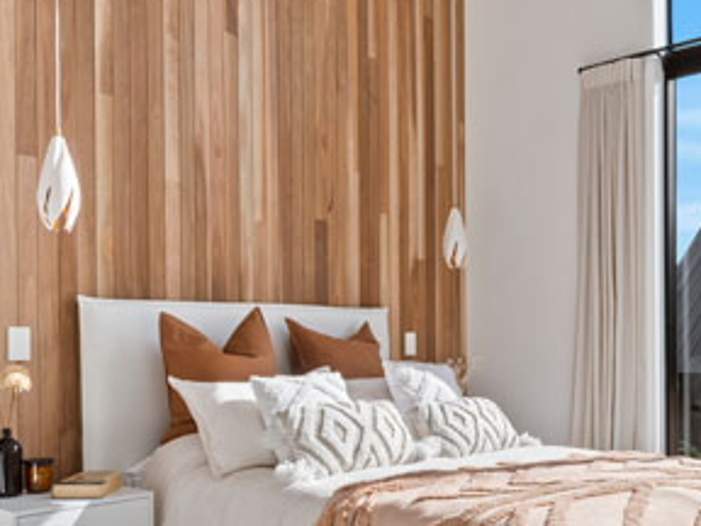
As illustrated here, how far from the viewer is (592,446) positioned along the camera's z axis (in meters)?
4.94

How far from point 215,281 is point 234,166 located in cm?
55

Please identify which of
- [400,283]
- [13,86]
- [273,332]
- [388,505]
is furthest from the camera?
[400,283]

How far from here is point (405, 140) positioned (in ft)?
17.9

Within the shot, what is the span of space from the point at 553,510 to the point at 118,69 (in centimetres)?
261

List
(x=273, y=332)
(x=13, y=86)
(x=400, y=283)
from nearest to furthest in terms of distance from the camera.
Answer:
(x=13, y=86), (x=273, y=332), (x=400, y=283)

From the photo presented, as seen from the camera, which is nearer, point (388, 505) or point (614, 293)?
point (388, 505)

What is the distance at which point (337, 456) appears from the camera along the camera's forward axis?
3.34 meters

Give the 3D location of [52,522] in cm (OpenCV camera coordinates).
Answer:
(-95, 84, 313)

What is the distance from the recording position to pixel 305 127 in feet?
16.1

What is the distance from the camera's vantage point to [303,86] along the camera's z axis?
492 cm

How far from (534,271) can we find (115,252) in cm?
244

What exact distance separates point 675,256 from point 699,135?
0.63 meters

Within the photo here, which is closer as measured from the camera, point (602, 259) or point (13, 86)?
point (13, 86)

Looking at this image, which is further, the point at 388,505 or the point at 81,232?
the point at 81,232

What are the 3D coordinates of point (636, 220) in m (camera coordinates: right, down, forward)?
(1.45, -0.21, 4.89)

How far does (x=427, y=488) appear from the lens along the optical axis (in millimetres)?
2857

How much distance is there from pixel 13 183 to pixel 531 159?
2904 mm

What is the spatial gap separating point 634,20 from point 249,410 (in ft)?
9.76

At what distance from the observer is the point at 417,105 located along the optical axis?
219 inches

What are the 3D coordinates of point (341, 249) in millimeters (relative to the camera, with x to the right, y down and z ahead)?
(-35, -58, 5029)

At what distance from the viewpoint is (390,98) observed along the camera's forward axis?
17.7 feet

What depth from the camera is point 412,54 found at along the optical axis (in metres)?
5.55
